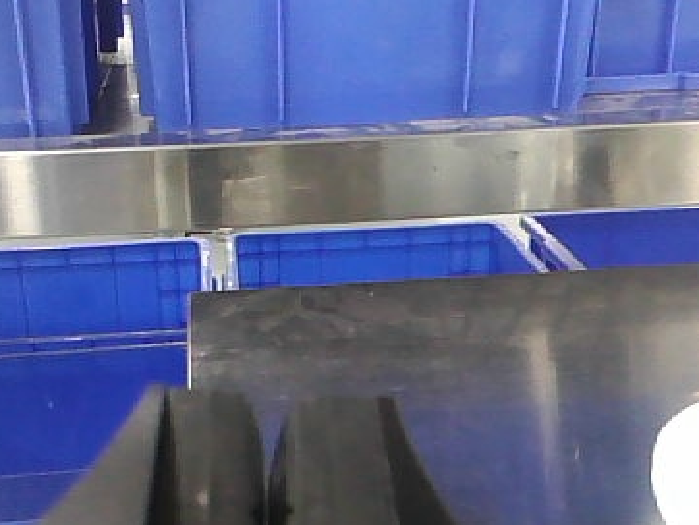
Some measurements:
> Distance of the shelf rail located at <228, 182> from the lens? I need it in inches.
24.4 in
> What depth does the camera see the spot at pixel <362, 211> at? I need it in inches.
25.2 in
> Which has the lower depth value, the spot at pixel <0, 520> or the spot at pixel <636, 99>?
the spot at pixel <636, 99>
